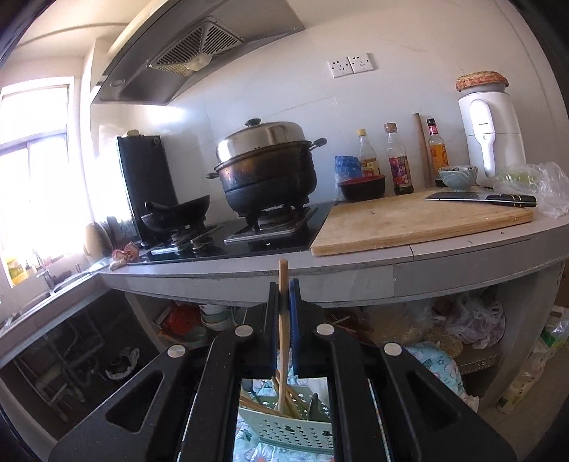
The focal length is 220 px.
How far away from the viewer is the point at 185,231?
29.24 inches

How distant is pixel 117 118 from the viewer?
995mm

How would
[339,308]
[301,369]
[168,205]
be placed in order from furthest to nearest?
[168,205], [339,308], [301,369]

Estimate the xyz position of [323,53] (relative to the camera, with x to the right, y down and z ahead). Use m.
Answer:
(0.167, -0.731, 0.644)

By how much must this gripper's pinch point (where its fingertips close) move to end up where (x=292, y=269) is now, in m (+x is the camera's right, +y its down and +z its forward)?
(0.016, 0.019, 0.216)

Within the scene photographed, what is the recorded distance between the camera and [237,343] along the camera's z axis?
0.071 m

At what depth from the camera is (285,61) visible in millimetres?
709

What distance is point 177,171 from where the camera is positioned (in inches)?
43.52

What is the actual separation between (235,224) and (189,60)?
0.753 m

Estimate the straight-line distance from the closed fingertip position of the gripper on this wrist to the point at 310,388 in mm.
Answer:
228

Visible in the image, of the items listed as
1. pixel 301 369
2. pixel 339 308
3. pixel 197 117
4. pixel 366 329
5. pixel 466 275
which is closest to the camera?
pixel 301 369

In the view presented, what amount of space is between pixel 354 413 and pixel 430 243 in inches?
12.38

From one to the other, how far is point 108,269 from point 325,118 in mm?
1109

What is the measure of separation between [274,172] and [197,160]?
0.713 metres

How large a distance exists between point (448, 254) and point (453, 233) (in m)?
0.046

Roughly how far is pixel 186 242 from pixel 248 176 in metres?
0.302

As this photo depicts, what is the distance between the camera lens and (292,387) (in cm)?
27.9

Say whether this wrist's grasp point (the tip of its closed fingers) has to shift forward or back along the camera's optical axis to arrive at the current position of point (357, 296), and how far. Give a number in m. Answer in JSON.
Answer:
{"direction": "forward", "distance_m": 0.189}

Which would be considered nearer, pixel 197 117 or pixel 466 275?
pixel 466 275

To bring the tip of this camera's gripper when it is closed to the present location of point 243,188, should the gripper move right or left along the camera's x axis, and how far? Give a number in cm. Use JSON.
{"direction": "left", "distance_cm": 9.5}

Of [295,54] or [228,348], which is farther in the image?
[295,54]

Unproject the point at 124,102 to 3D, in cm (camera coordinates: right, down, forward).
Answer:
(-79.0, -66.3, 72.8)

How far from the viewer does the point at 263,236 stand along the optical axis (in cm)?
53.7

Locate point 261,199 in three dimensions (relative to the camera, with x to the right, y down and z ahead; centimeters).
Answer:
(-5.1, -8.7, 52.7)

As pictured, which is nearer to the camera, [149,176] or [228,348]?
[228,348]

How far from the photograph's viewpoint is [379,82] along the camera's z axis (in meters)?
0.614

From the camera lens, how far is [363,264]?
0.981ft
